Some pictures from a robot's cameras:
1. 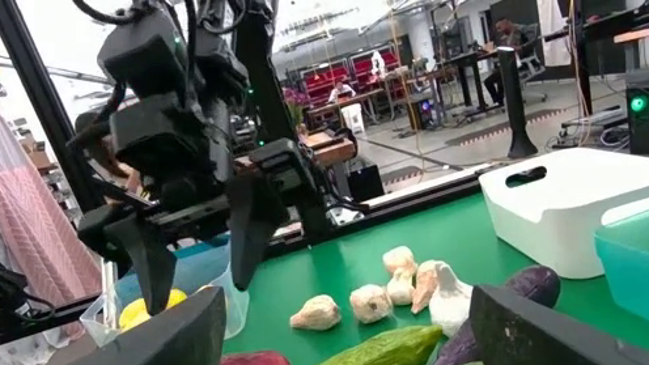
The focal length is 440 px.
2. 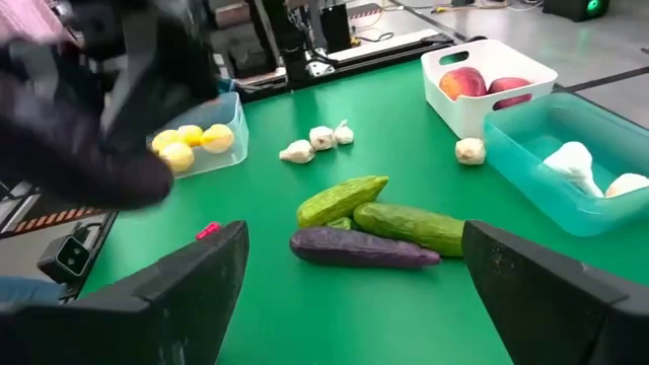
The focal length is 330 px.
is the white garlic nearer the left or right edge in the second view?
right
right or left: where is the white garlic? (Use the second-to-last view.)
right
